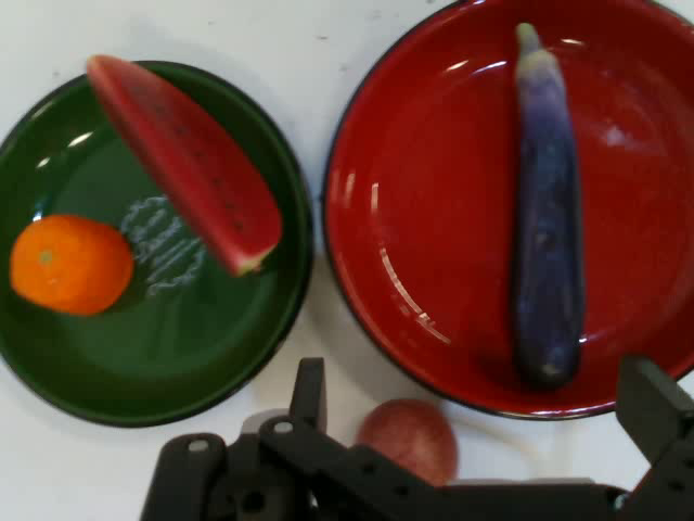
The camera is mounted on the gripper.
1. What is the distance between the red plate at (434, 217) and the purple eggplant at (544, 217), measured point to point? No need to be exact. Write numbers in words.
sixty-seven millimetres
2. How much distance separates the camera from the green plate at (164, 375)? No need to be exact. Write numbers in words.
four hundred sixteen millimetres
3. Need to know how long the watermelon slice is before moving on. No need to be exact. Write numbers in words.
one hundred thirty-four millimetres
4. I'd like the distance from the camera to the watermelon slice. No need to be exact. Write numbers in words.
three hundred forty-five millimetres
